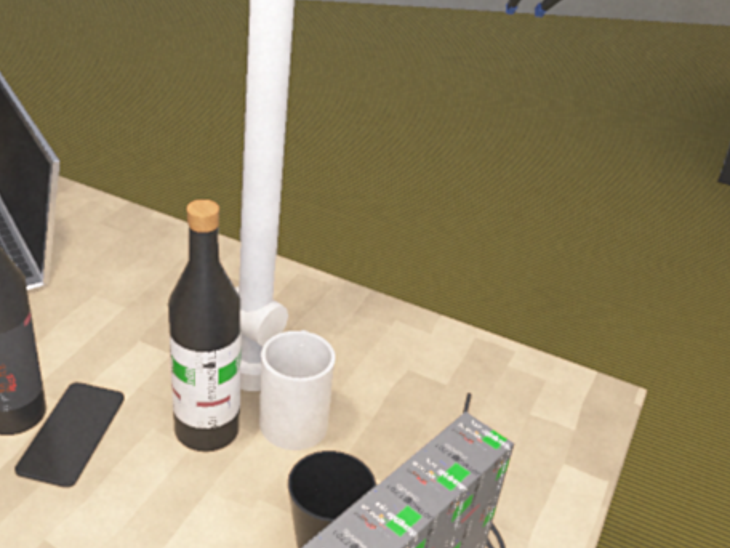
What's the camera's distance to the phone at x=69, y=435 in cm?
97.1 cm

Along the viewing direction, how far away is the cup at x=325, y=491 in cm?
90.8 cm

What's the depth of the mug at x=295, y=399 in this frame in cm?
95.3 cm

